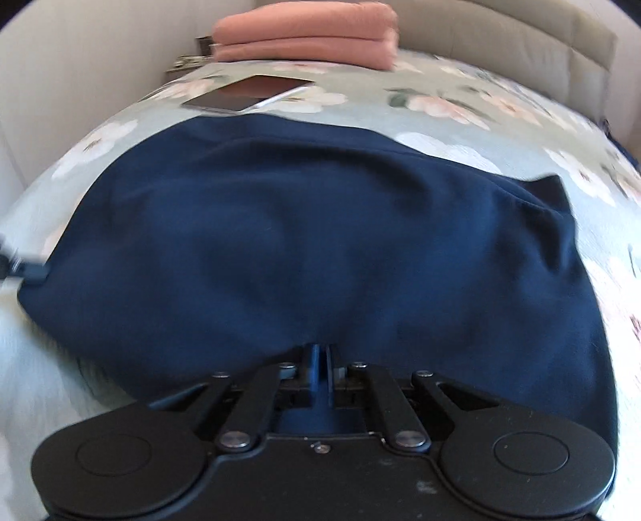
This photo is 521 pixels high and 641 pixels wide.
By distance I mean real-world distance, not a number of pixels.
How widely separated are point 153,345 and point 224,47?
976mm

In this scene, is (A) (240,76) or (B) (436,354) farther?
(A) (240,76)

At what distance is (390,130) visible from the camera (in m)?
0.36

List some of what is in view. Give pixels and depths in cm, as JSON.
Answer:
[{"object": "bedspread", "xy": [460, 120], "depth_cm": 42.3}, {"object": "tablet", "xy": [248, 93], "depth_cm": 45.2}]

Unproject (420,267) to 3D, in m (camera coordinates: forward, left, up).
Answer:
(0.138, -0.046, 0.006)

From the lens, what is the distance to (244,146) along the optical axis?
0.19m

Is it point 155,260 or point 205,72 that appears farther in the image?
point 205,72

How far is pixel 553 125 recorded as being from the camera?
0.54m

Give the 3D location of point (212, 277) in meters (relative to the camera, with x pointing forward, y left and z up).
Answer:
(0.131, 0.051, 0.001)

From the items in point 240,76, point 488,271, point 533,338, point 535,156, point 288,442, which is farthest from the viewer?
point 240,76

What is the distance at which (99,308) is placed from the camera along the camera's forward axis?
0.12m

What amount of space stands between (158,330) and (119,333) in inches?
0.94

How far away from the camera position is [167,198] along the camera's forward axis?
0.539 ft

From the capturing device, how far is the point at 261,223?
0.482ft

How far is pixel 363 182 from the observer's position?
162 millimetres

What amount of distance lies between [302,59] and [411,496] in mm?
934

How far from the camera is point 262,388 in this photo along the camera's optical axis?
0.249 feet

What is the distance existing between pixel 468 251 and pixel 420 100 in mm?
476
